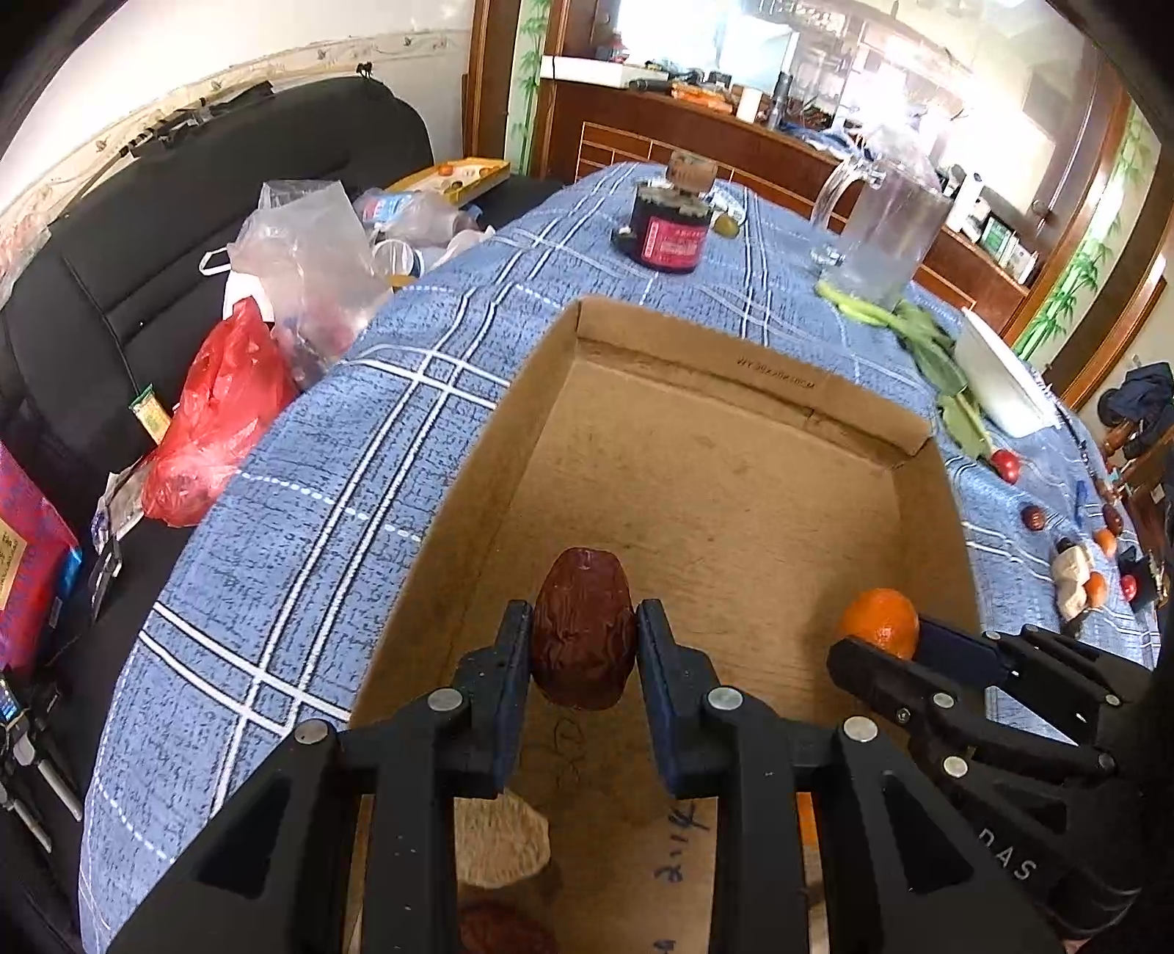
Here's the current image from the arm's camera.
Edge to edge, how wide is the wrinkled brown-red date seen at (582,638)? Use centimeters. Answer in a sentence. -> The breadth of the wrinkled brown-red date seen at (582,638) is about 2.6cm.
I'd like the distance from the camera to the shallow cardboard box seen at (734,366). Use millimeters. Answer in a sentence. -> Looking through the camera, the shallow cardboard box seen at (734,366) is about 202mm away.
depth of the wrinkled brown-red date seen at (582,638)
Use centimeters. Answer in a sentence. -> The wrinkled brown-red date seen at (582,638) appears at a camera distance of 10.1cm.
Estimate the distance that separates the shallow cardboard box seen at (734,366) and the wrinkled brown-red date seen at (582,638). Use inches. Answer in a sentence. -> The vector from the shallow cardboard box seen at (734,366) to the wrinkled brown-red date seen at (582,638) has a length of 6.1in.
